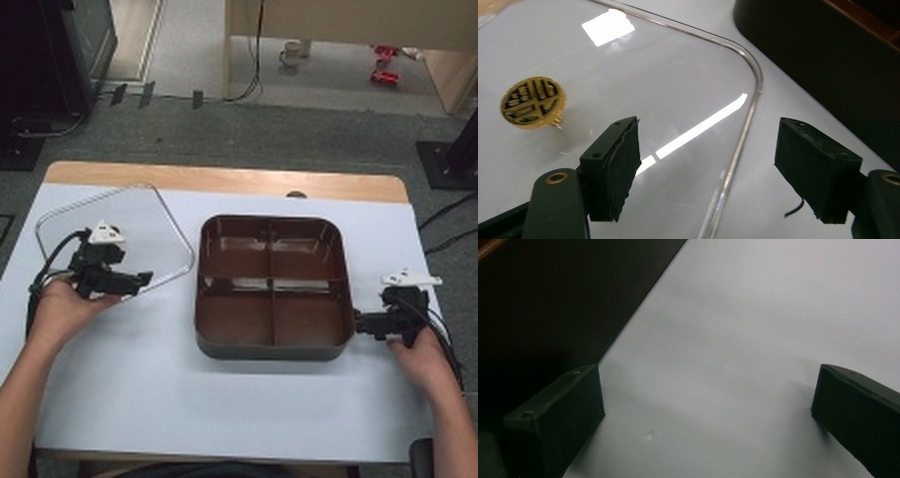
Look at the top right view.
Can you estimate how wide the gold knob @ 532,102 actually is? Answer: approximately 34 millimeters
